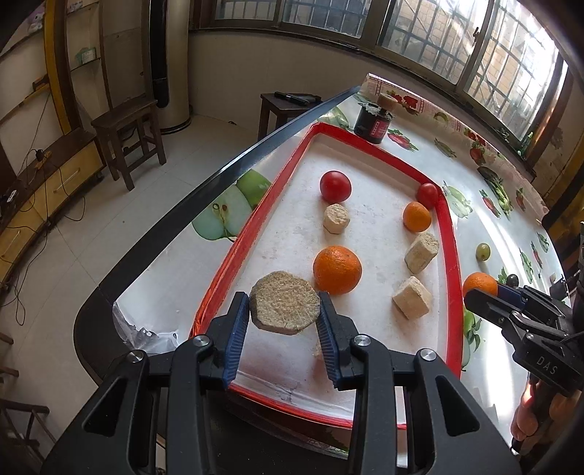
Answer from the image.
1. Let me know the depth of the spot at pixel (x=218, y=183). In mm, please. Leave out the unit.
222
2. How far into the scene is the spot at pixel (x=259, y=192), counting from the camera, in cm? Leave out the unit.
21.0
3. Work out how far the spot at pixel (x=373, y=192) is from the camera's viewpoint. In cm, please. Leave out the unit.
25.3
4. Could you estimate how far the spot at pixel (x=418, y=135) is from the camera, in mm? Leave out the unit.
448
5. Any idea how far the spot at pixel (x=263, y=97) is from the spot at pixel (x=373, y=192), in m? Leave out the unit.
1.129
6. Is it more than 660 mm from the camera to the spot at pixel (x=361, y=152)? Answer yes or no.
no
